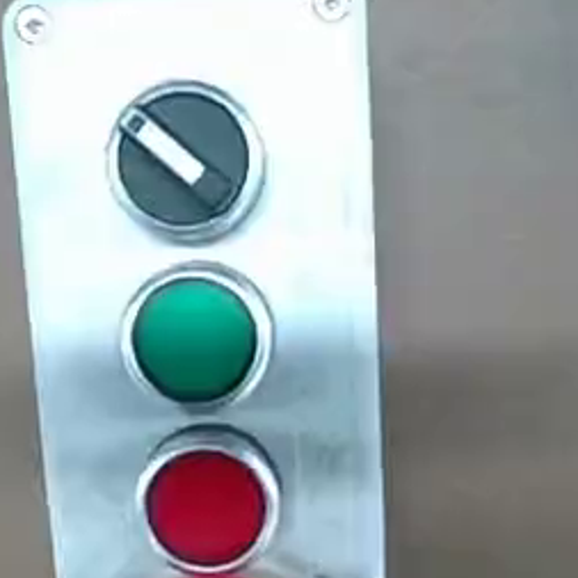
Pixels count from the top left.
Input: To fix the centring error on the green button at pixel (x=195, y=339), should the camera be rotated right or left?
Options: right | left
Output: left
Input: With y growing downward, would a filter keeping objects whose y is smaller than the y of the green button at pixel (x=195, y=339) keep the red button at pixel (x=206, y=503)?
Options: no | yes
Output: no
